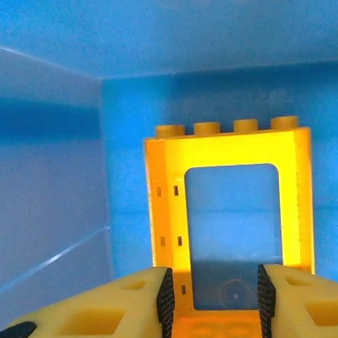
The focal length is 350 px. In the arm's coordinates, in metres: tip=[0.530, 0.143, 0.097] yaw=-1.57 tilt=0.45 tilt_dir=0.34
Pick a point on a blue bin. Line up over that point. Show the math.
Blue bin: pixel (226, 37)
Going straight down, the gripper lands at: (237, 222)
Offset right in the image ≈ 0.001 m
Offset up in the image ≈ 0.073 m
Image right, in the arm's axes = (cos(yaw), sin(yaw)) = (cos(-1.57), sin(-1.57)) = (0.001, -1.000)
Image up, in the arm's axes = (-sin(yaw), cos(yaw)) = (1.000, 0.001)
Move = offset right · image right + offset up · image up = 0.001 · (0.001, -1.000) + 0.073 · (1.000, 0.001) = (0.073, -0.001) m
Target = tip + move = (0.530, 0.143) + (0.073, -0.001) = (0.603, 0.142) m
Length of the move = √(0.073² + (-0.001)²) = 0.073 m
Lined up to begin with (within 0.02 m)? 0.073 ≥ 0.02, so no
